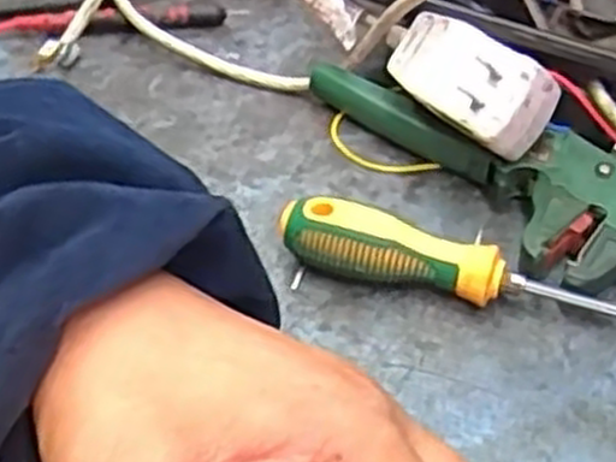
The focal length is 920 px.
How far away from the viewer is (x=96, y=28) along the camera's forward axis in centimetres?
49.1

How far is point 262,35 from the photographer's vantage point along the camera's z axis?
484 millimetres

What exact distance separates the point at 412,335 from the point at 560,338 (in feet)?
0.187

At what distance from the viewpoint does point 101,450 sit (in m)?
0.223

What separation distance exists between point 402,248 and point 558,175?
7.8 cm

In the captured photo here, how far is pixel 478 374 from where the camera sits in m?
0.337

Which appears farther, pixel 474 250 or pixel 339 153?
pixel 339 153

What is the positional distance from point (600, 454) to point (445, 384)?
0.062m

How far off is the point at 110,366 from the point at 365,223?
0.462 feet

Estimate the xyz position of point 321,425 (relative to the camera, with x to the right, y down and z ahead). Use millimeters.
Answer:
(4, 50, 237)

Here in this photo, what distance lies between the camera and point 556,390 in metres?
0.328

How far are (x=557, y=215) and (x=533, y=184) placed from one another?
0.022 meters

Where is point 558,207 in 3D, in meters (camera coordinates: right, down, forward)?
(0.101, -0.010, 0.363)

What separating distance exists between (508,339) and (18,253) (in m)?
0.178

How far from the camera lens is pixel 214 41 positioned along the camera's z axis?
1.589 feet

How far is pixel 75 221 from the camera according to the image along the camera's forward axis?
0.858ft

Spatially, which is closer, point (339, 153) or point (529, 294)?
point (529, 294)

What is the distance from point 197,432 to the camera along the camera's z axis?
0.766 feet

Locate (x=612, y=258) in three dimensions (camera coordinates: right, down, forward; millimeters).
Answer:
(118, 10, 344)

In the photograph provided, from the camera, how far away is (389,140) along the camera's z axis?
423mm

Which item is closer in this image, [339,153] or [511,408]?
[511,408]
